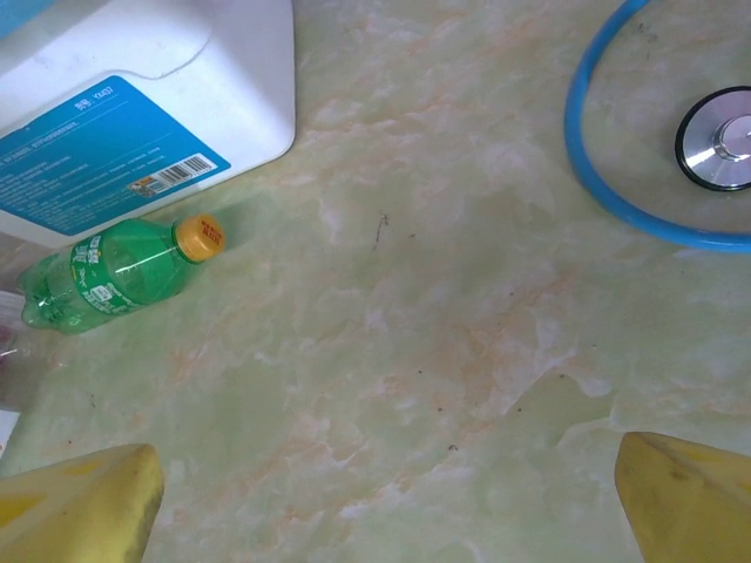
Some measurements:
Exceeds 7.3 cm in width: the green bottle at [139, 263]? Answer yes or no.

No

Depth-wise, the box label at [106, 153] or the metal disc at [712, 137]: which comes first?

Closer: the metal disc

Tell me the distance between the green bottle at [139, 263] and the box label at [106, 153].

approx 0.082 m

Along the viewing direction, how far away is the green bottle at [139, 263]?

Around 0.302 m.

